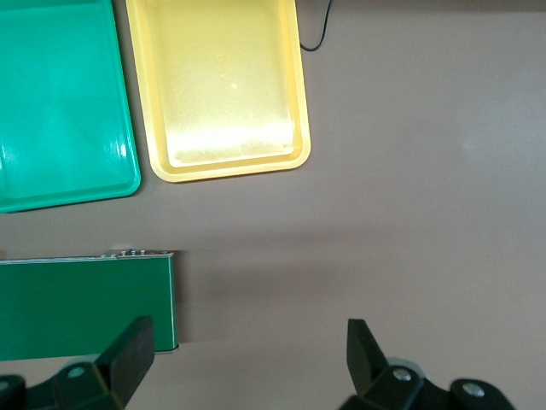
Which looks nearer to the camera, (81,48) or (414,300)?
(81,48)

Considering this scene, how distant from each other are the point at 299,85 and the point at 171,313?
1.385ft

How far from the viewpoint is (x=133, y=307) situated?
1.673ft

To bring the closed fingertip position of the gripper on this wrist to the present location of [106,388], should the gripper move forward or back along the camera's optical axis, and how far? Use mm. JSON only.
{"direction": "back", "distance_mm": 59}

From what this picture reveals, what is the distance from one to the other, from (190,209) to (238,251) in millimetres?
110

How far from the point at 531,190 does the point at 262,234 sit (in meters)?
0.515

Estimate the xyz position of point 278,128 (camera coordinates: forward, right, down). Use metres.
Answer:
(0.571, 0.006, -0.134)

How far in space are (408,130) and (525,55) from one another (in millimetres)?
258

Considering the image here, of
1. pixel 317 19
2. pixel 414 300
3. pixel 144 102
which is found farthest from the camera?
pixel 414 300

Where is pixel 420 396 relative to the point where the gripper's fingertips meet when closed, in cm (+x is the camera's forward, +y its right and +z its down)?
(-6.7, 5.4, -0.4)

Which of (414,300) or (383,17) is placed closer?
(383,17)

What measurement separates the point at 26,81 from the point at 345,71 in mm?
531

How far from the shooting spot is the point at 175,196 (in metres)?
0.567

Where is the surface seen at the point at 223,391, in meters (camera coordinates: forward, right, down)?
(0.601, -0.094, 0.339)

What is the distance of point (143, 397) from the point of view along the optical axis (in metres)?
0.590

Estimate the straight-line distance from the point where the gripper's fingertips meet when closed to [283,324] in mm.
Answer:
463

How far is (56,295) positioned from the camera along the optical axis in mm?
498

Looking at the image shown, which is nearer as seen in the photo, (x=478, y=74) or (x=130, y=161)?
(x=130, y=161)

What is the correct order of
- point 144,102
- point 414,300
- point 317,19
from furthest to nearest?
1. point 414,300
2. point 317,19
3. point 144,102

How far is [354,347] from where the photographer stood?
13.4 cm

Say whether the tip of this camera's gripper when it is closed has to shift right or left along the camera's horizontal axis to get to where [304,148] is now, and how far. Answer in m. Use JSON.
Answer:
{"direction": "right", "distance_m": 0.059}

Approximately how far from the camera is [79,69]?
538 mm

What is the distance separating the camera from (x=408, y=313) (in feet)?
2.024

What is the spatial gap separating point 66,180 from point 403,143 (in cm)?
58.8

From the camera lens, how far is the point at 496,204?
2.015 feet

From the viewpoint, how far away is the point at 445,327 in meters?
0.625

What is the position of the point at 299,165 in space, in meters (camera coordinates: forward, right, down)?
(0.556, 0.042, -0.069)
